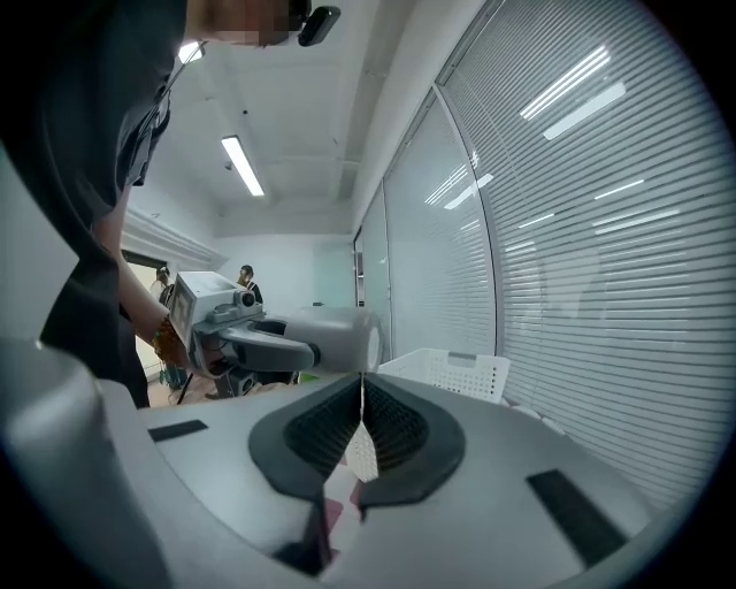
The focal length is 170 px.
The basket near 446,373 and the cup near 340,338 are 45.9 centimeters apart.
From the lens, the point at 393,157 is about 141.0 centimeters away.
The cup near 340,338 is at a depth of 15.6 centimeters.
